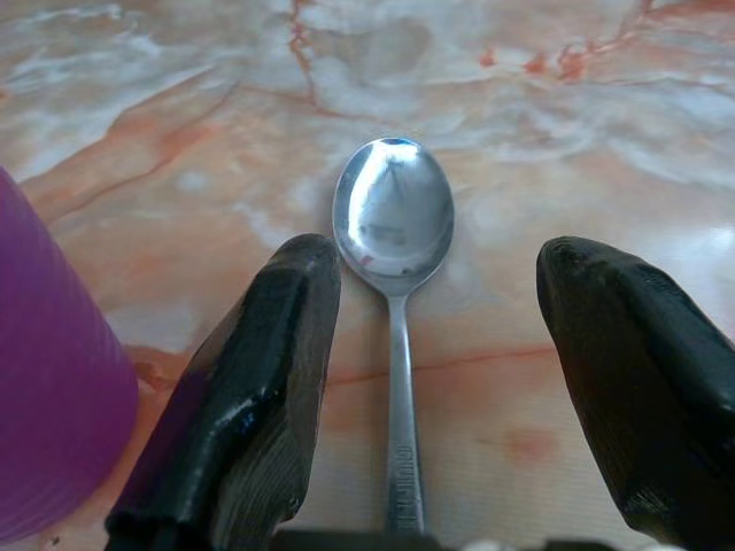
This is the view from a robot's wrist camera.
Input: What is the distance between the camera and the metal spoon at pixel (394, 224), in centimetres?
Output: 15.4cm.
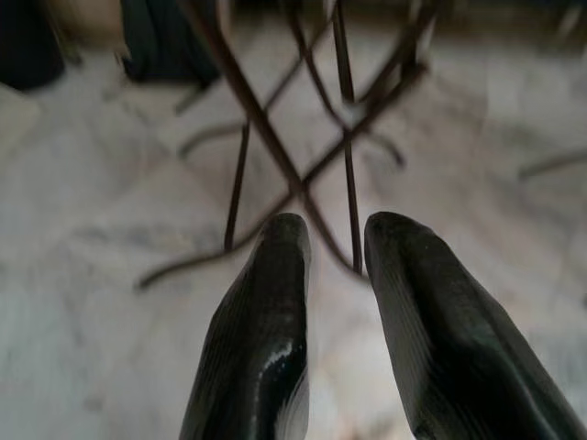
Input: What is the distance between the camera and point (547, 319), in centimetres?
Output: 80.0cm.
